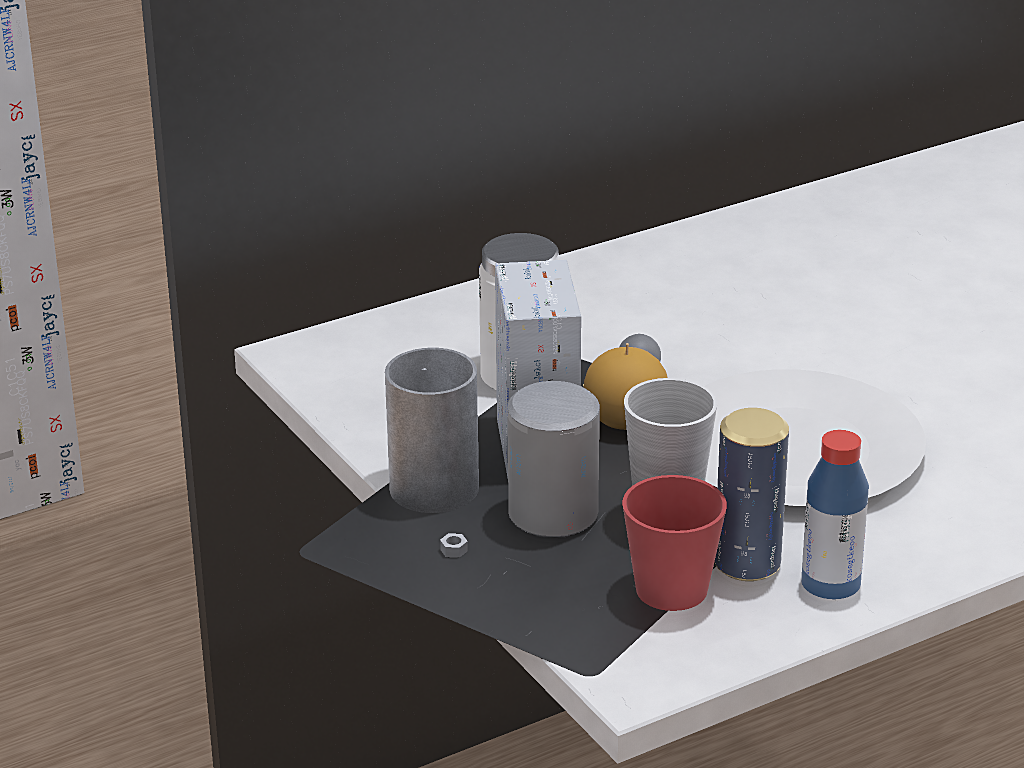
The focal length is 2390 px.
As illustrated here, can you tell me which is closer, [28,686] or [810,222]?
[810,222]

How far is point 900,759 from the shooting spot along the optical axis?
2.749m

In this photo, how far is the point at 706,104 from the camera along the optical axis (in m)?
2.522

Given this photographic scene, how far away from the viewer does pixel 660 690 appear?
177.2 cm

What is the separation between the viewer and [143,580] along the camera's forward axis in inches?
120.60

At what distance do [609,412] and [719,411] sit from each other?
10.5 centimetres

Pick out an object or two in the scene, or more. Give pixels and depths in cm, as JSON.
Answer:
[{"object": "bottle", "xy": [835, 519], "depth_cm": 182.9}, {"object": "can", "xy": [752, 493], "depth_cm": 184.1}]

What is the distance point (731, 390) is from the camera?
2115 millimetres

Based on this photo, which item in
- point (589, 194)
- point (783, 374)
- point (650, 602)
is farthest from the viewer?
point (589, 194)

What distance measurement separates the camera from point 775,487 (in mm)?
1845

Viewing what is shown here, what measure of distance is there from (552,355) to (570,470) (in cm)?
10.7

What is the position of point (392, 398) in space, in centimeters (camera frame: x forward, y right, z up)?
(193.7, -9.7, -1.2)

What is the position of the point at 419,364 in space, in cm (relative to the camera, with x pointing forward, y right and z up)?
(198.3, -7.7, 1.6)

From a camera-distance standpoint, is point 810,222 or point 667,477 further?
point 810,222

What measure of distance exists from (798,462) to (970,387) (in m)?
0.211

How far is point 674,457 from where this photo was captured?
6.218 ft

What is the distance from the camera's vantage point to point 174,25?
2.153 meters

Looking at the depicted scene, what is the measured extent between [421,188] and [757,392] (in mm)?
452
